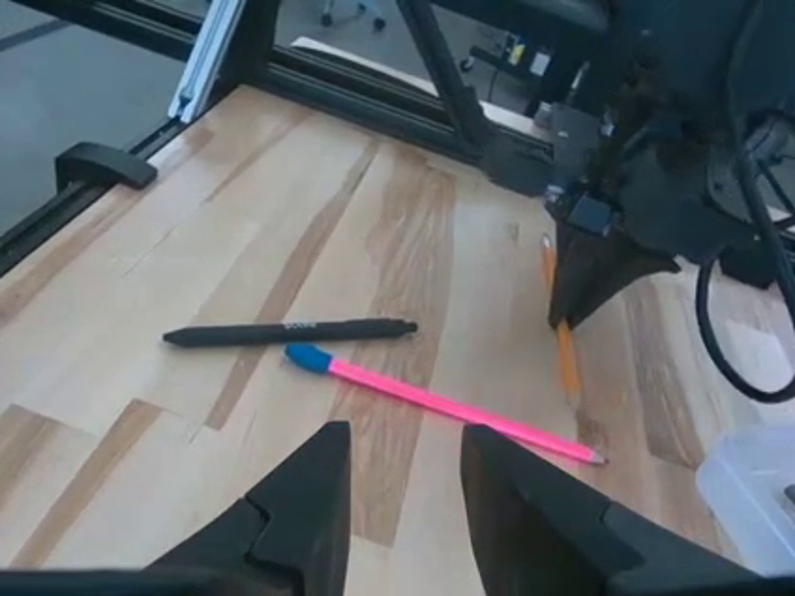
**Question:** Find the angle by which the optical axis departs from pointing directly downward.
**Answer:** 54°

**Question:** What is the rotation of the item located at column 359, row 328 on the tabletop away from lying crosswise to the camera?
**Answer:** 22°

